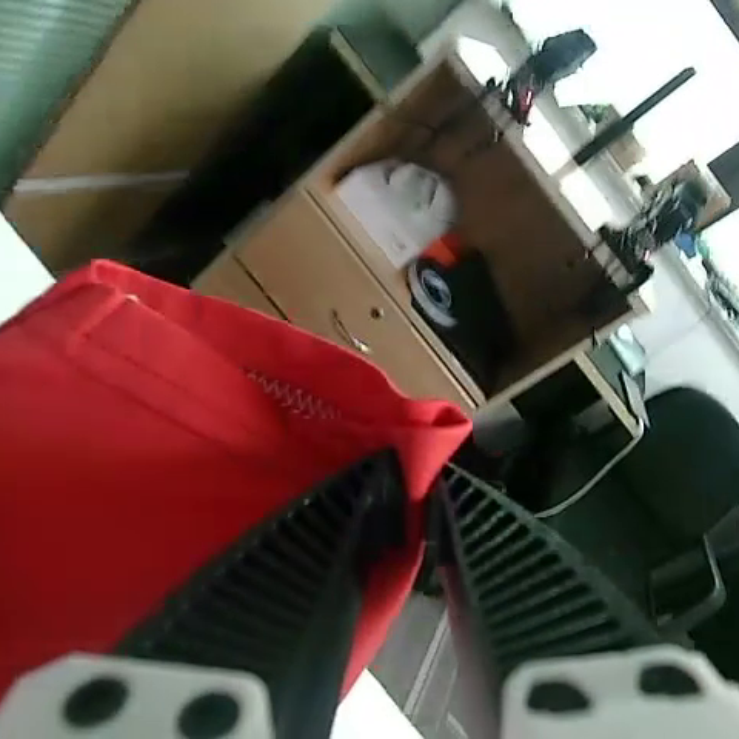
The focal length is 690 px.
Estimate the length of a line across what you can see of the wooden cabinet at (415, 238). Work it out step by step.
Actual span ~ 53.5 cm
Edges: (336, 146), (537, 379)
Span in pixels = sqrt((537 - 336)**2 + (379 - 146)**2) = 308 px
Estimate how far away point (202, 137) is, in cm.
157.7
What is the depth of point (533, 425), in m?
1.96
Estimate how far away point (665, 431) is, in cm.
197.3
